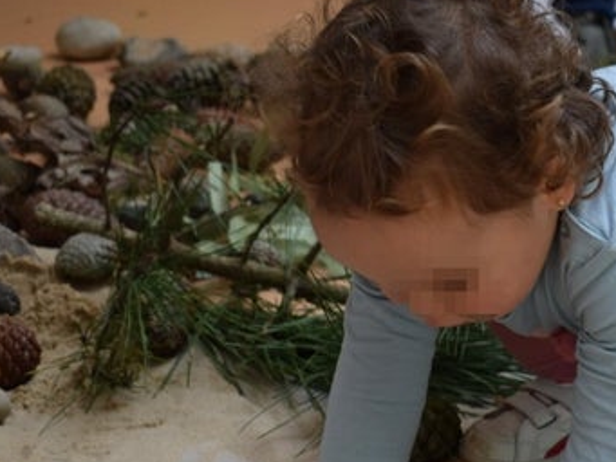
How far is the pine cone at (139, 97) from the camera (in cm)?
246.7
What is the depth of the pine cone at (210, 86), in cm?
250.6
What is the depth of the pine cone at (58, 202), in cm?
193.8
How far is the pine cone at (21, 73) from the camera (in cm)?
261.1
